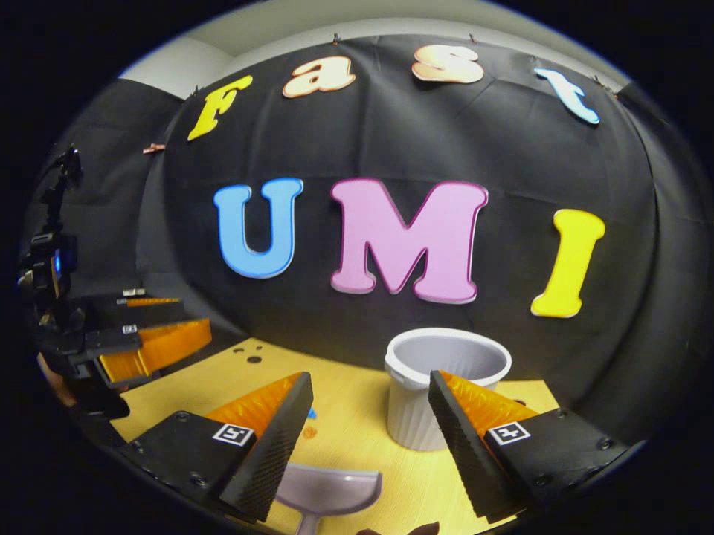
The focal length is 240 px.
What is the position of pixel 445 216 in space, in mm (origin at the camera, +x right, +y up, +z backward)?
(183, 122, -463)

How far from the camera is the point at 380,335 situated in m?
0.62

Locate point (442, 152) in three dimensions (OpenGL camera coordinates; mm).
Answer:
(179, 282, -434)

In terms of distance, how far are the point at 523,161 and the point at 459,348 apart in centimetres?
48.5

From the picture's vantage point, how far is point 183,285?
0.81 m

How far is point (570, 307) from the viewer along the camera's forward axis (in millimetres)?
400

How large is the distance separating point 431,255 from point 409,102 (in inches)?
16.58

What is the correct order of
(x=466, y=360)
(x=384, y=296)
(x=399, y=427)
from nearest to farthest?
(x=399, y=427) → (x=466, y=360) → (x=384, y=296)

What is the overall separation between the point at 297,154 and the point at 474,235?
0.49 m

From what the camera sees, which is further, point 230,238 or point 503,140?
point 230,238

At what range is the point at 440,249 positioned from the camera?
1.593ft

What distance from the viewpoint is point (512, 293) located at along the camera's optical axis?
1.511ft

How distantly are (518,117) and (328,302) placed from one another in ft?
2.40

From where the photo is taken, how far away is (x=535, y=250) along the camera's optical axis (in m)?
0.41

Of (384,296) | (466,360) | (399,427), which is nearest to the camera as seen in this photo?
(399,427)

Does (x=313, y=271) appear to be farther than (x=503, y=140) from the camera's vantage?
Yes

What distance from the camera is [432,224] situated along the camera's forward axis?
47.6 cm

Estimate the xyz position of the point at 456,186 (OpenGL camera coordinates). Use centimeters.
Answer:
(20.4, 19.4, -43.9)

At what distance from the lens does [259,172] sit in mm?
606

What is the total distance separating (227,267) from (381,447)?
74.6 cm

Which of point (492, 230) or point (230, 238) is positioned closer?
point (492, 230)

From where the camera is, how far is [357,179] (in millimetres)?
505

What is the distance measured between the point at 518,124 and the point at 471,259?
39.3 cm
